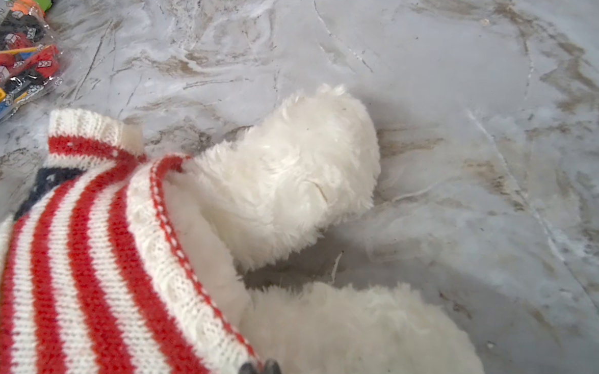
Operator: Between the sweater at pixel 95,306 and pixel 377,37, what's closest to the camera?
Robot: the sweater at pixel 95,306
Operator: From this vantage point, how far off is pixel 103,237?
Robot: 10.1 centimeters
Operator: At what distance from the camera does pixel 17,231 appear?
Robot: 10.8 centimeters
Operator: What's the z-distance of pixel 477,181 from the camera?
Robot: 19.7 centimeters
Operator: How far apart are the sweater at pixel 95,306 and pixel 98,342 in real space, point to point?
Robot: 0.9 centimeters
Operator: depth of pixel 98,342
Robot: 9.0 centimeters
Operator: distance camera pixel 457,210
Robot: 19.3 centimeters
